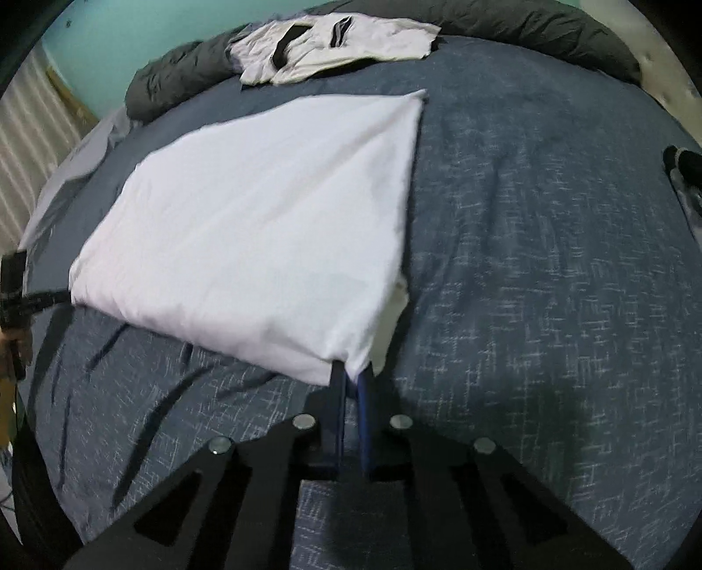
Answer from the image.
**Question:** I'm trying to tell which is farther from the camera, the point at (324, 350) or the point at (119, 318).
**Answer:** the point at (119, 318)

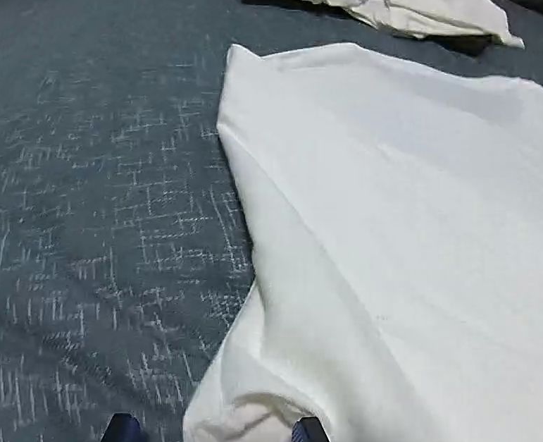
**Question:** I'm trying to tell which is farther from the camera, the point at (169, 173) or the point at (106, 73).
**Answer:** the point at (106, 73)

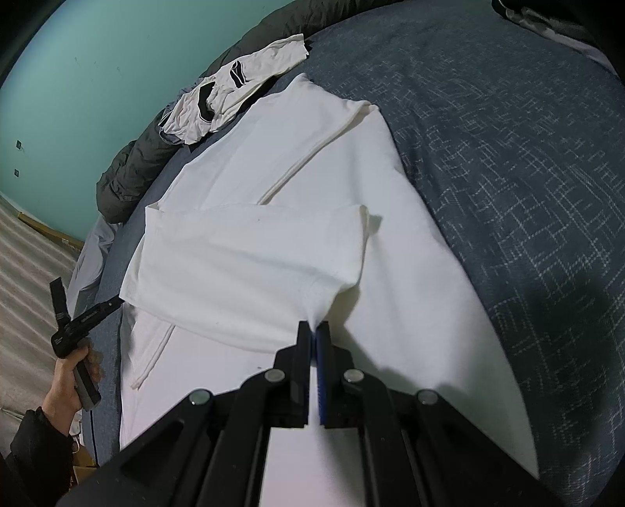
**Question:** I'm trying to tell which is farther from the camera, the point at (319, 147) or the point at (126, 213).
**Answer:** the point at (126, 213)

